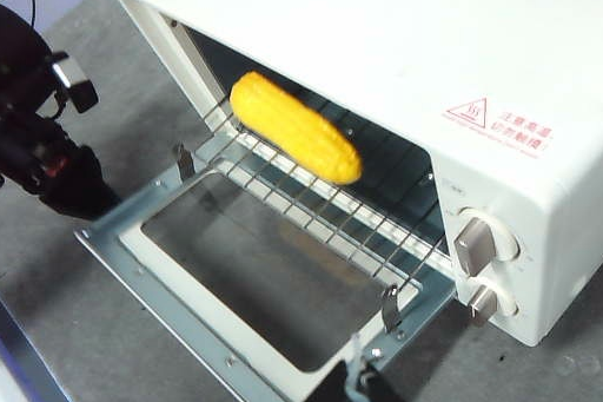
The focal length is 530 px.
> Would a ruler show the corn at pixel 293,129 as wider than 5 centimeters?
No
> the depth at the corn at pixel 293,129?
About 37.7 centimeters
